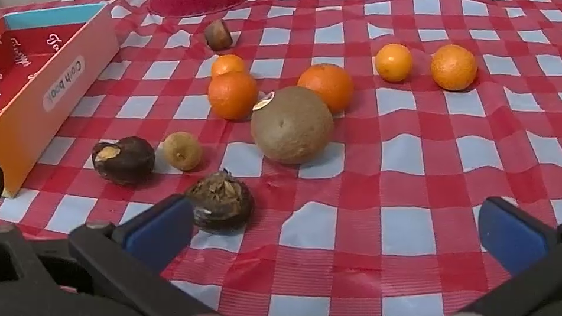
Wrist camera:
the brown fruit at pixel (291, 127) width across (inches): 2.0
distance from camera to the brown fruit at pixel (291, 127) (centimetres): 27.6
